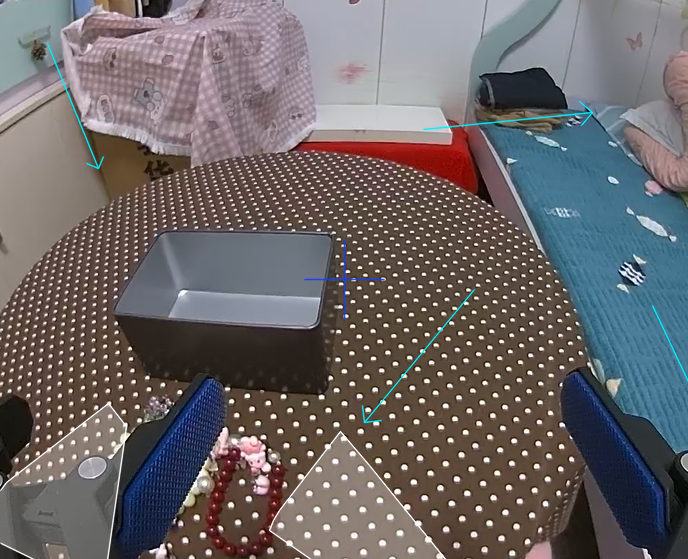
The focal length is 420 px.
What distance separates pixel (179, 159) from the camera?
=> 42.8 inches
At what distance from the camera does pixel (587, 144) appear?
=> 51.3 inches
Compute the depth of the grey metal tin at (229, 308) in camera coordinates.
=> 13.6 inches
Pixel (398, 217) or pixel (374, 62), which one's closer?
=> Pixel (398, 217)
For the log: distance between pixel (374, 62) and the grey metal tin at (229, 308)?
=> 60.4 inches
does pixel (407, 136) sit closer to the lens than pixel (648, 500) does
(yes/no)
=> No
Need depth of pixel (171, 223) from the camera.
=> 17.8 inches
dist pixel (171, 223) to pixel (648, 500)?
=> 19.0 inches
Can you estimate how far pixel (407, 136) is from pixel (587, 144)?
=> 26.9 inches
